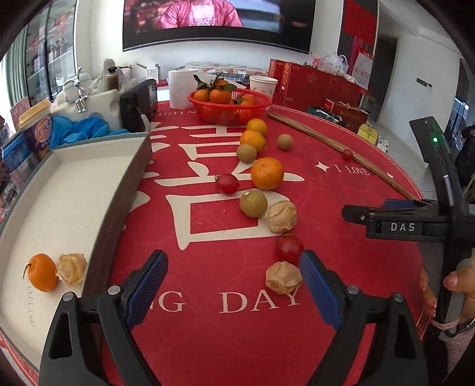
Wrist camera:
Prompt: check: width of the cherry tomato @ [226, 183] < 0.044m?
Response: Yes.

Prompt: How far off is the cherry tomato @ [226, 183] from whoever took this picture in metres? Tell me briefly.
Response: Looking through the camera, the cherry tomato @ [226, 183] is about 0.183m away.

